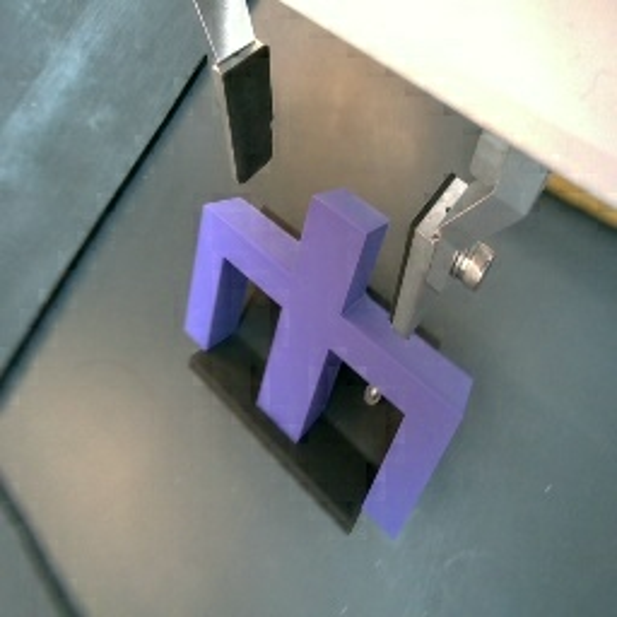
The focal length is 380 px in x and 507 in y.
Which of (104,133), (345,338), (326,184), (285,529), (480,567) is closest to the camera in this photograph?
(345,338)

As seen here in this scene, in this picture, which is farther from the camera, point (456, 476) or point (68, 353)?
point (68, 353)

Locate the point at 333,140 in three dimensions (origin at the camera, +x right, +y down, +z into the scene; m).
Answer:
(0.025, -0.097, 0.291)

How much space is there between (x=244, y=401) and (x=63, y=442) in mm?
159

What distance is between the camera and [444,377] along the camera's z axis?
174 mm

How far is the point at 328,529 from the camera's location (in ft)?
0.75

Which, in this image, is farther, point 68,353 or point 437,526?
point 68,353

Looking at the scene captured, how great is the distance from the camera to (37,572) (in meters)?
0.25

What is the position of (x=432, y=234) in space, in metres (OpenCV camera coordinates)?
(0.036, -0.015, 0.104)

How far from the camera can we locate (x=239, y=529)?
23.8 cm

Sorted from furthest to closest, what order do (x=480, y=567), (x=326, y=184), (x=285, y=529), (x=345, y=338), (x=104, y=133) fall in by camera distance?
1. (x=104, y=133)
2. (x=326, y=184)
3. (x=285, y=529)
4. (x=480, y=567)
5. (x=345, y=338)

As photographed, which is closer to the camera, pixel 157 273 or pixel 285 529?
pixel 285 529

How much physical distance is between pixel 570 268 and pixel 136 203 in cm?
32.2

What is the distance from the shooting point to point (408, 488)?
0.18 meters

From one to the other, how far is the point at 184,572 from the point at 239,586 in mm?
38

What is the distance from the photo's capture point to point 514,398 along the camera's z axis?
0.22 m

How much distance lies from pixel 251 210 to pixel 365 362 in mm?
99

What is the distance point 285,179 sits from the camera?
292 millimetres

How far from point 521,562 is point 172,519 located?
8.31 inches

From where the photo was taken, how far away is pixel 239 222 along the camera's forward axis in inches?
8.28

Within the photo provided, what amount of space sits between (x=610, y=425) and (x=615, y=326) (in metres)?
0.04

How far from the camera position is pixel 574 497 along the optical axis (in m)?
0.20

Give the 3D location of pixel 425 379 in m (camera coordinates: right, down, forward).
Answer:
(0.055, 0.024, 0.167)
